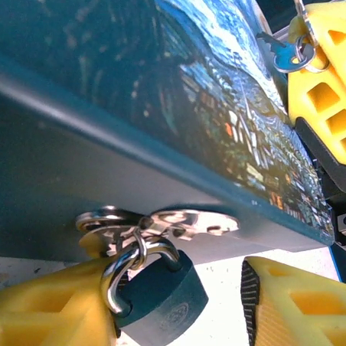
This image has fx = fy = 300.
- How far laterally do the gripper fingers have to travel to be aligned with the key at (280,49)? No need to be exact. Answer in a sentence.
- With respect to the gripper tips, the lateral displacement of the key at (280,49) is 4 centimetres right.
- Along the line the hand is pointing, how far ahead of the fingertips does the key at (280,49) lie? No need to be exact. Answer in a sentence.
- Along the tool axis, the key at (280,49) sits beyond the tool tip by 5 centimetres.
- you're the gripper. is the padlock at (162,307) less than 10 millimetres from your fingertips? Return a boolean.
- False
